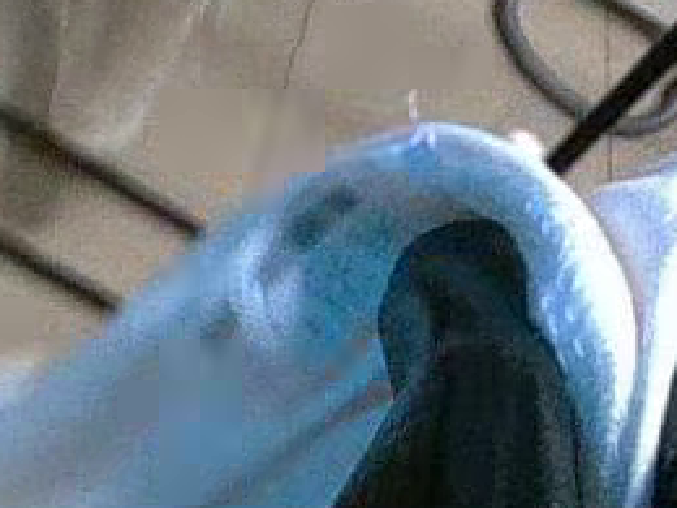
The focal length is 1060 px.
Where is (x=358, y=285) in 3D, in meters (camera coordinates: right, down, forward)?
(0.002, 0.003, 0.109)

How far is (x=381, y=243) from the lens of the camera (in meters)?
0.102

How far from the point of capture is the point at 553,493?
2.43 inches

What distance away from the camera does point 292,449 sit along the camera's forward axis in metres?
0.122

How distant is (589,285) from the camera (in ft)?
0.237

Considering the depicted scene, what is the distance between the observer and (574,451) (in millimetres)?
66

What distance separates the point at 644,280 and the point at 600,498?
17 millimetres

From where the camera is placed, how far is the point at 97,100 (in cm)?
89.0

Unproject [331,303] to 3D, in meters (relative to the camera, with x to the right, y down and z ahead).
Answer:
(0.000, 0.005, 0.112)

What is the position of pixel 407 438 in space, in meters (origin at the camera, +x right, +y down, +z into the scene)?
(0.005, 0.012, 0.067)

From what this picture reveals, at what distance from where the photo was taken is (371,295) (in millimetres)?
109

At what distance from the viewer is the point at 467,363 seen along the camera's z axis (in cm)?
7.0

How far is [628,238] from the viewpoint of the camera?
79 mm
